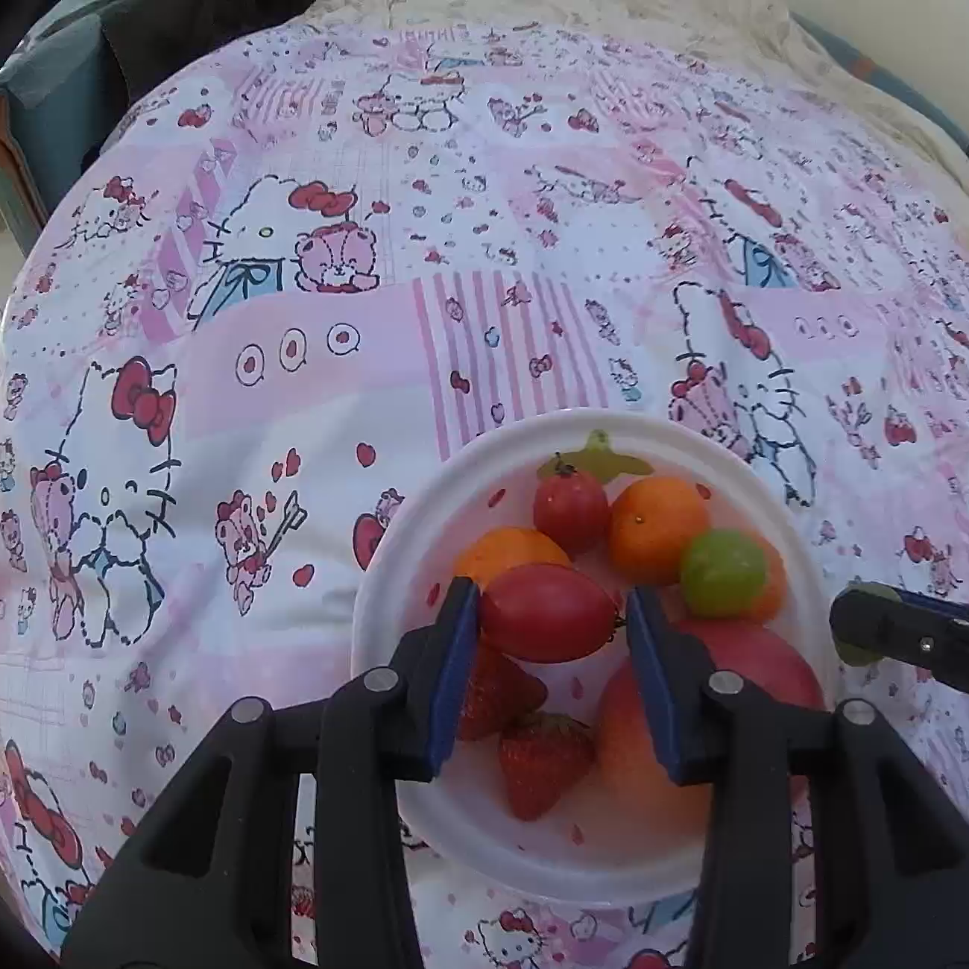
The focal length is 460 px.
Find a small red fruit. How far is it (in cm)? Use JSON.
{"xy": [571, 509], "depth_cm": 16.8}
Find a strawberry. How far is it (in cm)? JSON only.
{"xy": [546, 751], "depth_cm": 13.0}
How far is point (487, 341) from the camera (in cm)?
19.5
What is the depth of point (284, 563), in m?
0.15
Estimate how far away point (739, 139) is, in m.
0.35
